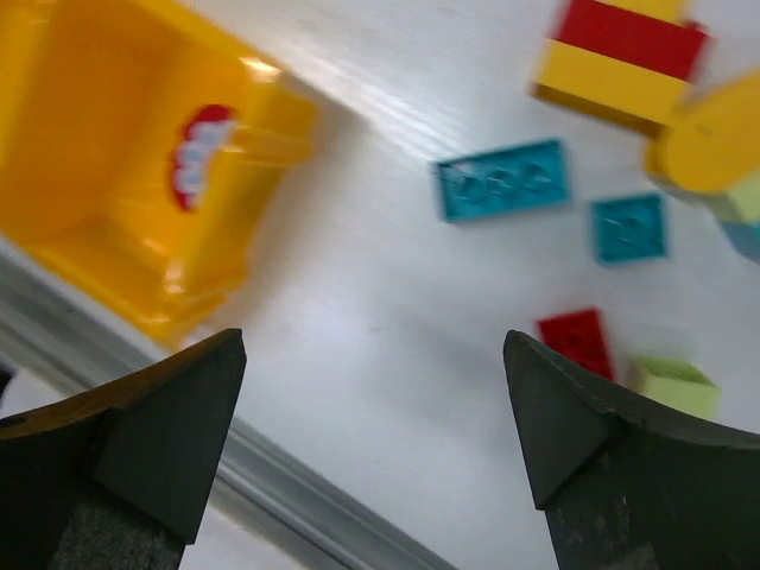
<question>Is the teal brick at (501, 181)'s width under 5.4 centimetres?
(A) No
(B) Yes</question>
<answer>(B) Yes</answer>
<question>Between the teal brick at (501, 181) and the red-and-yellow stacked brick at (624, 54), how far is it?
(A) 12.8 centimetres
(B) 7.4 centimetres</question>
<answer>(B) 7.4 centimetres</answer>
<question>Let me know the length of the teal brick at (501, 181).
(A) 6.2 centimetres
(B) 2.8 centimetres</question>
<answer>(A) 6.2 centimetres</answer>
